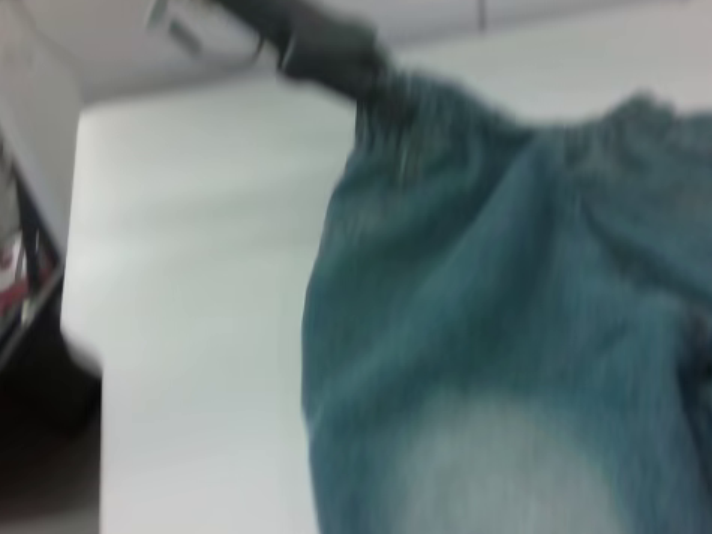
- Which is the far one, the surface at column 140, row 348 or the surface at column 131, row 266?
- the surface at column 131, row 266
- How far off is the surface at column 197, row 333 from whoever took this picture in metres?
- roughly 0.497 m
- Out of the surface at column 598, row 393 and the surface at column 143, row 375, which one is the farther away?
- the surface at column 143, row 375
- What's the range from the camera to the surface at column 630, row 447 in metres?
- roughly 0.363 m
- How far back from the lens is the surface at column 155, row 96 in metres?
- roughly 0.874 m
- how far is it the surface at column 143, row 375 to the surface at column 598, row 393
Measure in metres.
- roughly 0.229 m
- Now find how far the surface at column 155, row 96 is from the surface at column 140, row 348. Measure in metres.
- roughly 0.441 m
